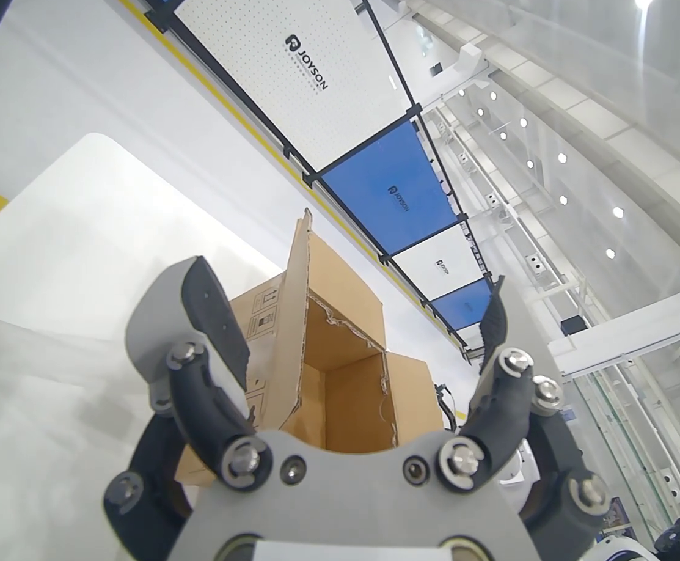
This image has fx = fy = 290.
<question>Verify: the spot at pixel [256, 107] has smaller depth from the camera than the spot at pixel [658, 178].</question>
<answer>yep</answer>
<question>How much distance separates the camera from the spot at pixel [76, 272]? Round it.</question>
<answer>0.3 m</answer>
<question>Looking at this photo, would you say the spot at pixel [214, 131] is nearer to the camera than the spot at pixel [341, 129]?</question>
<answer>yep</answer>
